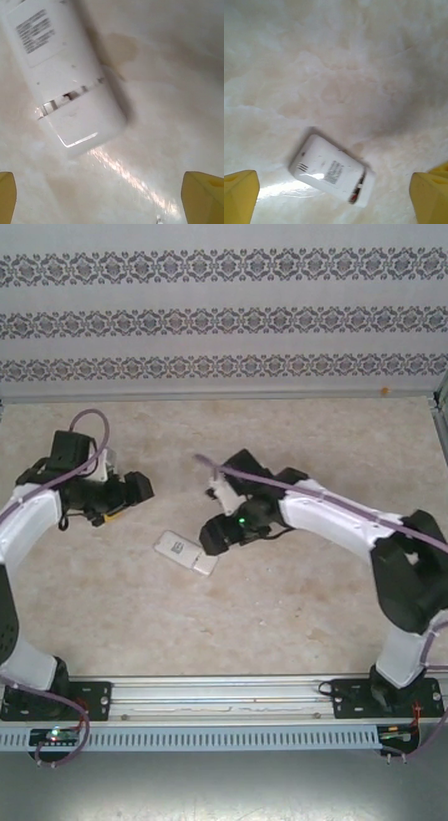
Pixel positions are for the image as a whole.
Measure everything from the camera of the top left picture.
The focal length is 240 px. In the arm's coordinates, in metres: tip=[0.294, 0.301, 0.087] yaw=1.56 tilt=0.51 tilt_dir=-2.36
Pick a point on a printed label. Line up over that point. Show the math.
Printed label: at (36, 30)
Where the gripper would land: (139, 133)
Error right in the picture ≈ -0.066 m
Error up in the picture ≈ 0.071 m
Picture right, in the arm's axes = (cos(yaw), sin(yaw)) = (cos(1.56), sin(1.56)) = (0.011, 1.000)
Picture up, in the arm's axes = (-sin(yaw), cos(yaw)) = (-1.000, 0.011)
Move = error right * picture right + error up * picture up = -0.066 * (0.011, 1.000) + 0.071 * (-1.000, 0.011) = (-0.072, -0.065) m
Target = tip + move = (0.294, 0.301) + (-0.072, -0.065) = (0.222, 0.236) m
Length of the move = sqrt((-0.072)^2 + (-0.065)^2) = 0.097 m
Lined up to begin with (within 0.02 m)? 0.097 >= 0.02, so no
